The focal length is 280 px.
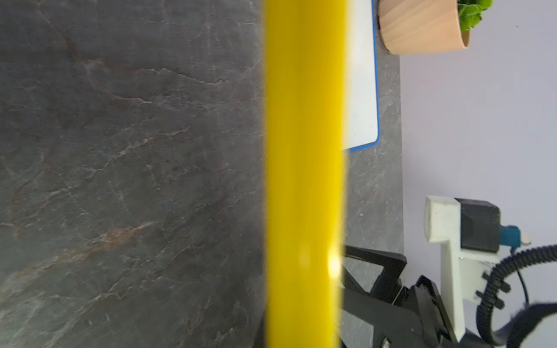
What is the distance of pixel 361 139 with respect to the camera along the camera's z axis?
426mm

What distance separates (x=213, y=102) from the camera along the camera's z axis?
0.23 meters

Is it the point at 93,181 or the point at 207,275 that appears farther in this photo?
the point at 207,275

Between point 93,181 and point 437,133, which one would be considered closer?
point 93,181

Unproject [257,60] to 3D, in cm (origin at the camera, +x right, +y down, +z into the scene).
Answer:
(-2.0, -10.4, 26.7)

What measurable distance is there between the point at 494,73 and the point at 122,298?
64.0 centimetres

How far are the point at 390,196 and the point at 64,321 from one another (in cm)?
48.1

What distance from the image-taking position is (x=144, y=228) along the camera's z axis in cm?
20.3

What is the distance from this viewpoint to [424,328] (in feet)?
0.57

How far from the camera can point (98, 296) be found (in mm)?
186

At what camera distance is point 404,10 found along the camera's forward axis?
1.391 ft

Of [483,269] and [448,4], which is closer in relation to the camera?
[483,269]

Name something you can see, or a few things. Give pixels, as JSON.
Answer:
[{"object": "yellow band", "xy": [302, 108]}]

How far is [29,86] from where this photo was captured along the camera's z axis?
151 mm

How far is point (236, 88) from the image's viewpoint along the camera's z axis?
25.1cm

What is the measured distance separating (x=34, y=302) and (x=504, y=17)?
70.6cm

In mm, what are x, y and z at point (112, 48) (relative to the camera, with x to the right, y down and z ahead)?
(-106, -75, 177)

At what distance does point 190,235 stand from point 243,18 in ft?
0.60
